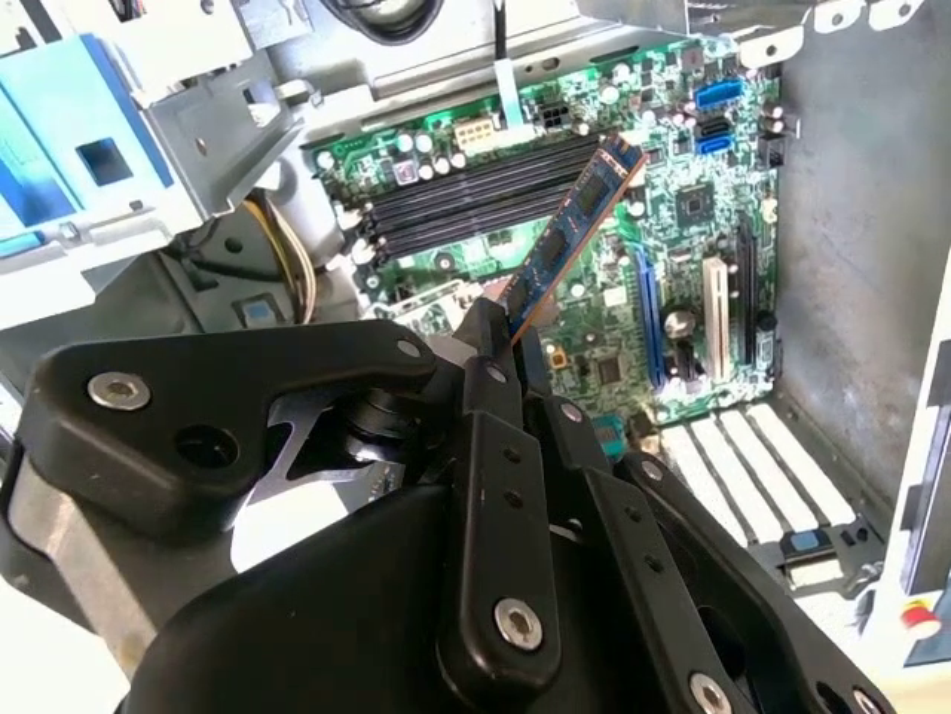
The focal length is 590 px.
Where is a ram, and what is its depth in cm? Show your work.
Location: (572, 223)
Opposite edges: (508, 325), (628, 144)
Size in pixels = sqrt((628 - 508)**2 + (325 - 144)**2) = 217 px
Physical size ~ 5.2 cm
Distance from the camera = focal length * physical size / size in pixels = 590 * 5.2 / 217 = 14.1 cm
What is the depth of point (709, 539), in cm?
10.2
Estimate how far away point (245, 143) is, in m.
0.224
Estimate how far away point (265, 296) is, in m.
0.355
